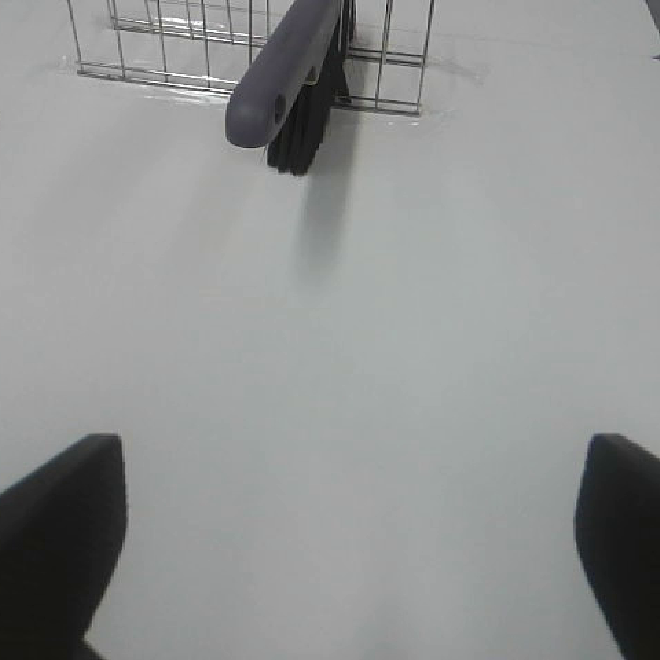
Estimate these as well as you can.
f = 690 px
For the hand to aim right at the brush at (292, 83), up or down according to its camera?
up
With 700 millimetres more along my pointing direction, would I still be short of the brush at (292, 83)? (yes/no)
no
